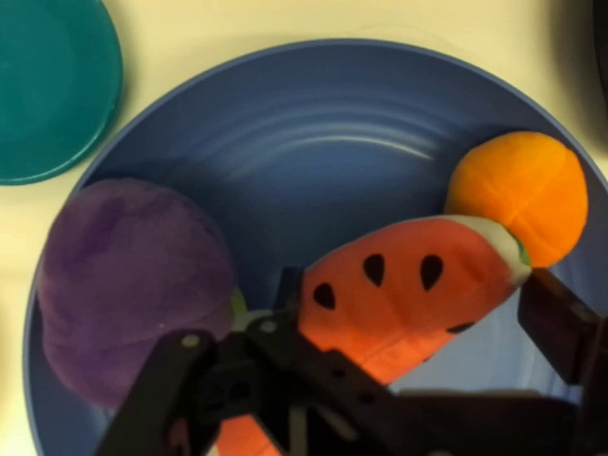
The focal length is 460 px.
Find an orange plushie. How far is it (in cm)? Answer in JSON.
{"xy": [523, 189], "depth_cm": 17.4}
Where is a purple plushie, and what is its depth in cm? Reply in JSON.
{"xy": [130, 272], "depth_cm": 15.1}
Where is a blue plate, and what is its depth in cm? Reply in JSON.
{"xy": [308, 88], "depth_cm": 20.1}
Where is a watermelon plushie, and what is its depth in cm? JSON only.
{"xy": [408, 285], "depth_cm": 15.0}
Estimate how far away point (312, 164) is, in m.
0.21
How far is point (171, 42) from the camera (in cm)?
20.9
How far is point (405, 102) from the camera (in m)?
0.21
